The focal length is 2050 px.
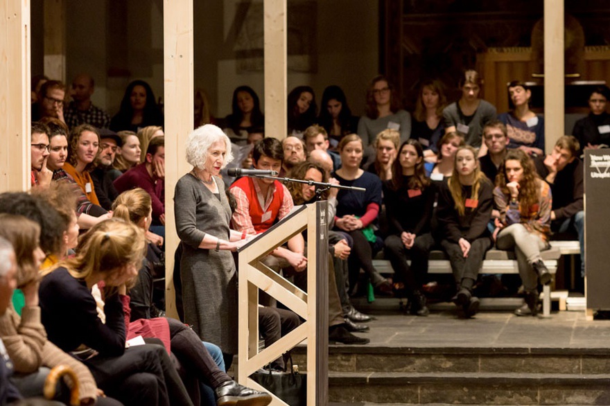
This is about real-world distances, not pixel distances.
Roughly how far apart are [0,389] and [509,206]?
930 cm

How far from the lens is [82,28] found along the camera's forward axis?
66.1 feet

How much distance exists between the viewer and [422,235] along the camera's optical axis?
1431 cm

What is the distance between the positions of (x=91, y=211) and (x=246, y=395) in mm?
2681

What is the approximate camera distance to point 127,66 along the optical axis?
2047 centimetres

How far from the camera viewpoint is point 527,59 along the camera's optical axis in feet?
66.6

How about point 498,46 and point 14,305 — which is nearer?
point 14,305

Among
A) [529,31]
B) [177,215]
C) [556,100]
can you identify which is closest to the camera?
[177,215]

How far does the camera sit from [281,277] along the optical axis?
968cm

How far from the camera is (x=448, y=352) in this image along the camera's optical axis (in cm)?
1137

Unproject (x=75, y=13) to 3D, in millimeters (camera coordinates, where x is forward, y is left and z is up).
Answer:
(20138, 2252, 1863)

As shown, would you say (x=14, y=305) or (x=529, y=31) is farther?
(x=529, y=31)

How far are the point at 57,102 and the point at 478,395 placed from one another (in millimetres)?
4398

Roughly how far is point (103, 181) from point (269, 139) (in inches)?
45.9

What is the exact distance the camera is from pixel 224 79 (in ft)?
67.4

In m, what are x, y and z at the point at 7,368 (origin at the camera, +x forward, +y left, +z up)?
(5.58, 0.81, -0.45)

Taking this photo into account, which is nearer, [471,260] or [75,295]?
[75,295]

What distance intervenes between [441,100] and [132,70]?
16.0 ft

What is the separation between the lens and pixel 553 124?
15.4 m

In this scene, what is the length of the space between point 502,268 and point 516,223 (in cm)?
40

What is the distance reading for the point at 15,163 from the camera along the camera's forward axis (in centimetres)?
897

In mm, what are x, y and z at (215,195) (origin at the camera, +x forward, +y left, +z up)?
(10127, 440, 39)

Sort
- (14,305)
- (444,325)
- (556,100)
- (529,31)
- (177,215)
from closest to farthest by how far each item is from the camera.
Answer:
1. (14,305)
2. (177,215)
3. (444,325)
4. (556,100)
5. (529,31)
